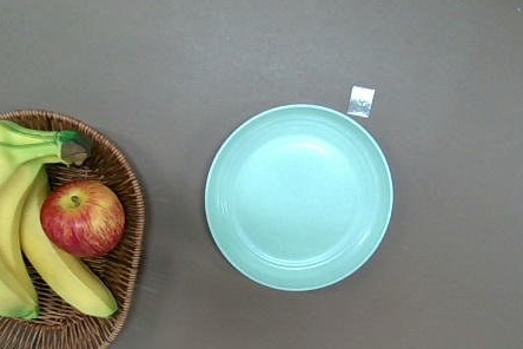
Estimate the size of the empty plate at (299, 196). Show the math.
Real size ≈ 19.9 cm
Opposite edges: (214, 240), (384, 154)
Apparent size = sqrt((384 - 214)^2 + (240 - 154)^2) = 191 px
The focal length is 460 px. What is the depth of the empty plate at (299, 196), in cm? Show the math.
Distance = focal length * real size / apparent size = 460 * 19.9 / 191 = 47.9 cm
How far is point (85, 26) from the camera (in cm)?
45.7
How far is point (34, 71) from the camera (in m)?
0.464
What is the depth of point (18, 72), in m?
0.463
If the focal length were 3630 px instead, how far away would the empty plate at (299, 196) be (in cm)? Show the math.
Distance = focal length * real size / apparent size = 3630 * 19.9 / 191 = 378.2 cm
